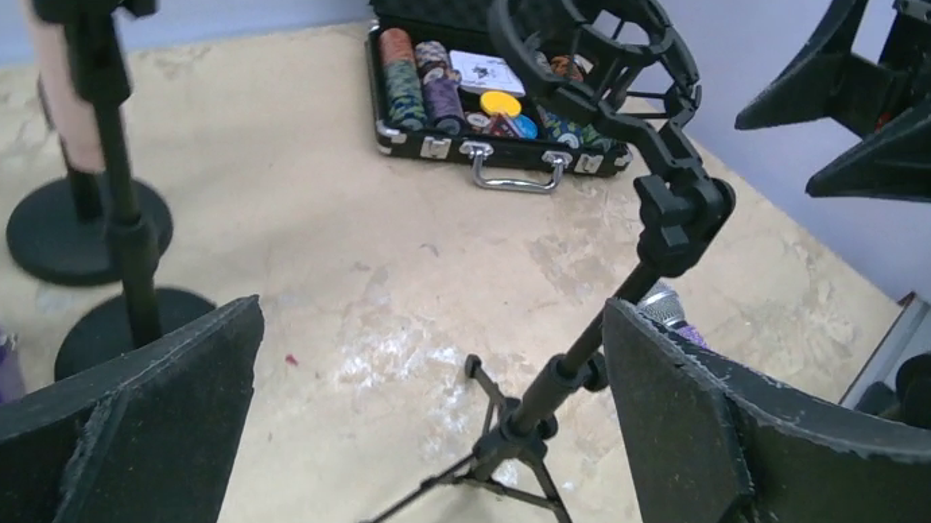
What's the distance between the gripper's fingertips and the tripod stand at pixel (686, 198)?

10.5 centimetres

